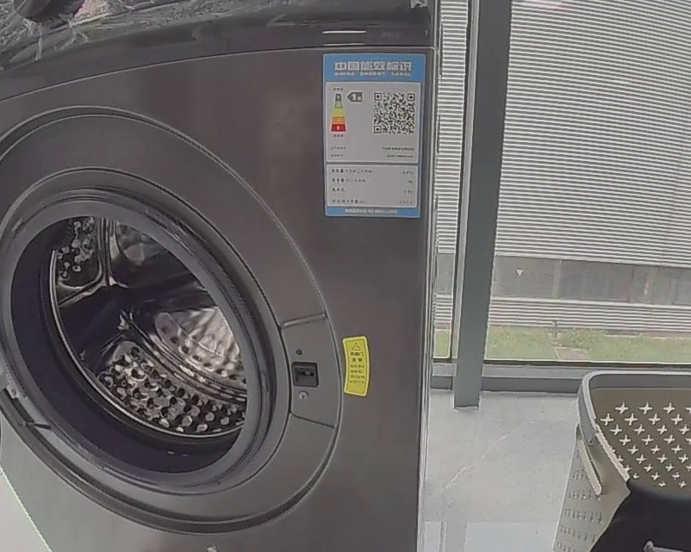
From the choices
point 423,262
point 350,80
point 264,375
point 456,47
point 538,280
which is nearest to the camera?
point 350,80

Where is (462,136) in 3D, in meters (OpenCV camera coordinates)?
(0.242, -0.304, 0.929)

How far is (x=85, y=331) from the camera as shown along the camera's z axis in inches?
24.75

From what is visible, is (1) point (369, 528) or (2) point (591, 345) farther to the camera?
(2) point (591, 345)

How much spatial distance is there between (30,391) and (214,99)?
1.316ft

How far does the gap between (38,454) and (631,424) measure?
2.723 ft

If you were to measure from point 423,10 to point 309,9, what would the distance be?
0.236ft

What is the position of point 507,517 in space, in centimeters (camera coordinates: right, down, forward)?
(29.5, 45.0, 72.4)

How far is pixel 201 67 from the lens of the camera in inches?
11.93

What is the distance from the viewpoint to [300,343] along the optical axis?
1.208 feet

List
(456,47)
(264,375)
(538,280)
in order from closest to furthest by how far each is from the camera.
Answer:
(264,375), (456,47), (538,280)

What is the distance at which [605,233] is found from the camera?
3.382ft

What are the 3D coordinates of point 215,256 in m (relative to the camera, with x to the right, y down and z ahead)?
(-0.104, -0.017, 0.362)

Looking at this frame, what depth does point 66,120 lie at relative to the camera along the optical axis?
0.34 m

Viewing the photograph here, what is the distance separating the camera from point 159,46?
30.2cm

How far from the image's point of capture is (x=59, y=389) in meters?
0.49

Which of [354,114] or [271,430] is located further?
[271,430]

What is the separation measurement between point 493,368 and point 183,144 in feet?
3.42

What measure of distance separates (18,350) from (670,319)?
56.15 inches

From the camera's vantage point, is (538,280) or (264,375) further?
(538,280)

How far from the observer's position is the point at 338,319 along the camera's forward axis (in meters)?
0.35

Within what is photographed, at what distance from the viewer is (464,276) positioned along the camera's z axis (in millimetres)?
969

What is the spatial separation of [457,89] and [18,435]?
3.243 ft
